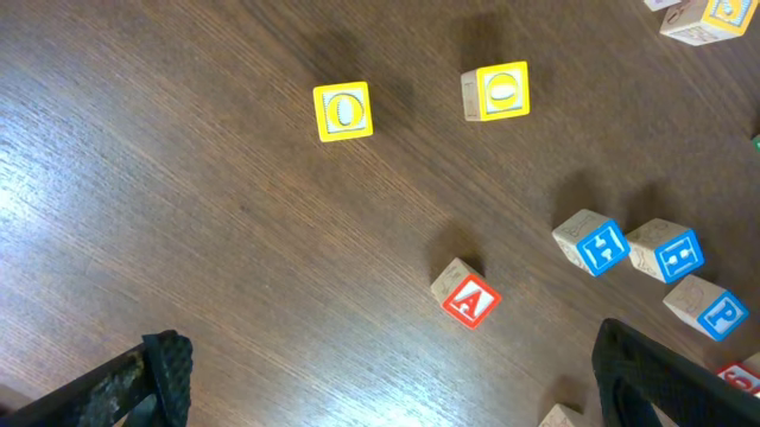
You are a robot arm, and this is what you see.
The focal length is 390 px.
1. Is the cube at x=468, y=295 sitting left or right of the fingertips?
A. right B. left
A
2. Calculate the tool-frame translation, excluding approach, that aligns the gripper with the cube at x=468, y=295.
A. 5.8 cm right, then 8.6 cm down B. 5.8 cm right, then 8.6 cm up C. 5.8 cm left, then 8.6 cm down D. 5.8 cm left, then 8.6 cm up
A
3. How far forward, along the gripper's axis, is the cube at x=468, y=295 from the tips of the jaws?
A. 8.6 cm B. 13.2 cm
B
